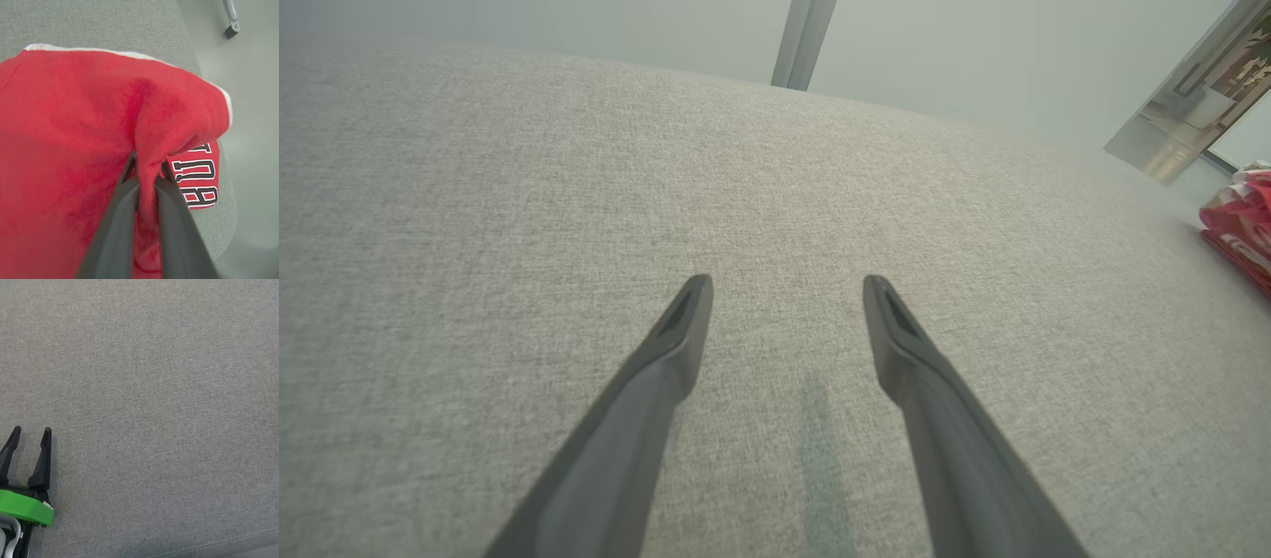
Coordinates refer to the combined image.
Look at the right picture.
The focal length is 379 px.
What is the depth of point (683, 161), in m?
0.193
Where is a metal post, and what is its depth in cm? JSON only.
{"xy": [806, 39], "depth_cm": 59.4}
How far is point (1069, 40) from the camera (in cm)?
73.5
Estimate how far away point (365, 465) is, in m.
0.083
